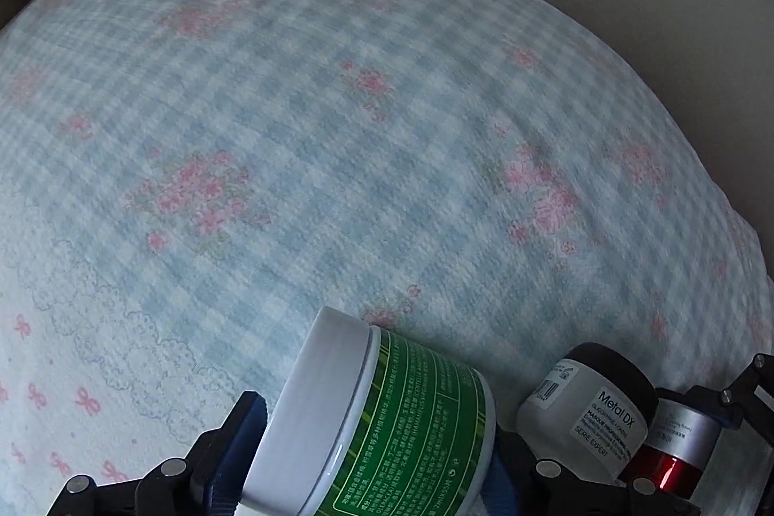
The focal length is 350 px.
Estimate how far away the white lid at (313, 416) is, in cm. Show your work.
Actual size ≈ 1.4 cm
Endpoints: (277, 401), (340, 428)
Size in the image = √((340 - 277)² + (428 - 401)²) = 69 px
Depth = focal length × actual size / size in the image = 350 × 1.4 / 69 = 7.1 cm
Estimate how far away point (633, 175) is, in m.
0.145
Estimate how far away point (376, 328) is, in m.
0.094
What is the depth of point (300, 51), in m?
0.135
